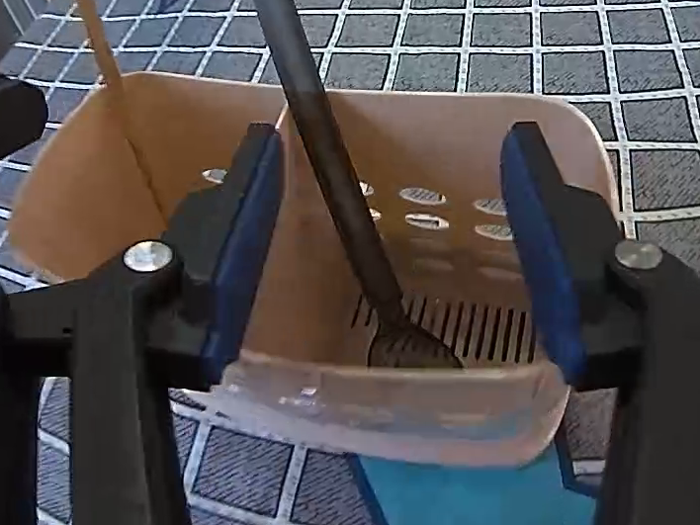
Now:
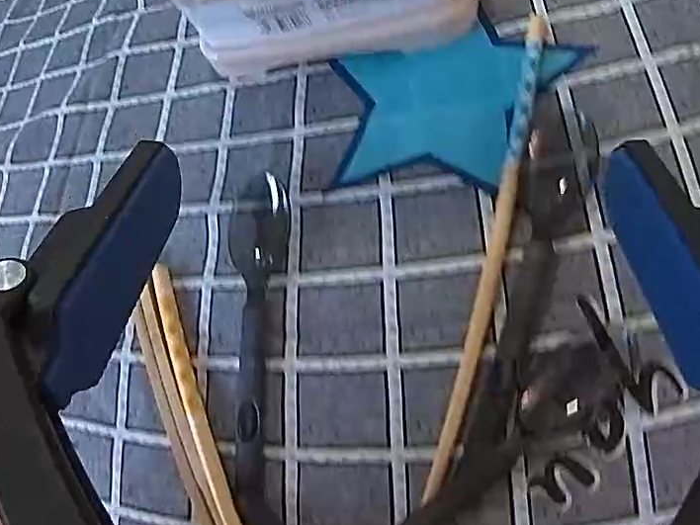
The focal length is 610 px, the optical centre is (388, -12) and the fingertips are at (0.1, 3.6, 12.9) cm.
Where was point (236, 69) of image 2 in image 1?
[217, 410]
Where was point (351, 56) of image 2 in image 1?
[373, 458]
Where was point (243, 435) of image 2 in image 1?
out of view
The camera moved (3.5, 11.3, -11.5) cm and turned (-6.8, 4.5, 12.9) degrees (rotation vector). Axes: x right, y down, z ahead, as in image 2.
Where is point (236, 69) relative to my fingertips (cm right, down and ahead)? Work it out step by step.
In image 1: (217, 410)
Lens distortion: too large to triangulate
Estimated depth ≈ 32.6 cm
Right of the camera ≈ -8.4 cm
Down from the camera ≈ 4.4 cm
From the fingertips = (right, down, depth) − fingertips = (-8.4, 4.4, 32.6) − (0.1, 3.6, 12.9) = (-8.5, 0.8, 19.7) cm
Between the fingers? no
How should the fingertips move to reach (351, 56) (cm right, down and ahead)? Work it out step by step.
In image 1: (373, 458)
Lens distortion: too large to triangulate
Estimated depth ≈ 31.7 cm
Right of the camera = (x − centre x) × depth ÷ focal length = (351 − 388) × 31.7 ÷ 610 = -1.9 cm
Down from the camera = (y − centre y) × depth ÷ focal length = (56 − (-12)) × 31.7 ÷ 610 = 3.5 cm
From the fingertips = (right, down, depth) − fingertips = (-1.9, 3.5, 31.7) − (0.1, 3.6, 12.9) = (-2.0, -0.1, 18.8) cm
Between the fingers? no
